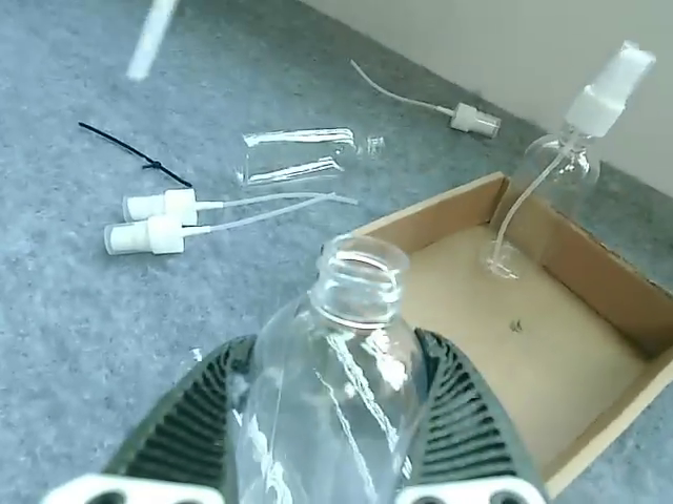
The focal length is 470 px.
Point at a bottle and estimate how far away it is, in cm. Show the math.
Location: (554, 177)
Endpoints: (501, 276), (629, 42)
Span in the image = sqrt((629 - 501)^2 + (276 - 42)^2) = 267 px
Actual span: about 14.8 cm
Depth = focal length * actual span / span in the image = 470 * 14.8 / 267 = 26.1 cm
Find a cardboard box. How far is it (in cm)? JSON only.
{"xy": [569, 340], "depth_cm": 28.4}
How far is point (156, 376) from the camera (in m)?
0.232
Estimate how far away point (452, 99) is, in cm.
47.0
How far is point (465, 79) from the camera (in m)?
0.486
